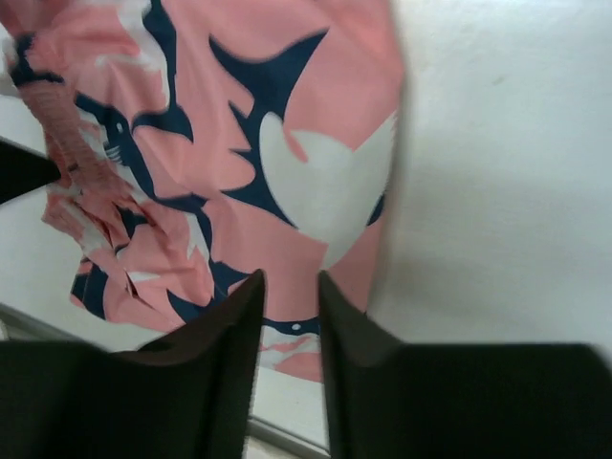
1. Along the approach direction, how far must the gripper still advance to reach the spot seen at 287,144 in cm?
Roughly 6.4 cm
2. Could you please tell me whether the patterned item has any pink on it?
Yes, the patterned item has large pink areas.
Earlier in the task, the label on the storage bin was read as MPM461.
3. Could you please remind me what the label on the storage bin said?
The label on the storage bin said MPM461.
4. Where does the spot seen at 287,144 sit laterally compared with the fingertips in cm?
Left 0.3 cm
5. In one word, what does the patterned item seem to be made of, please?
Fabric
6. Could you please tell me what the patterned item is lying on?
A white, flat surface
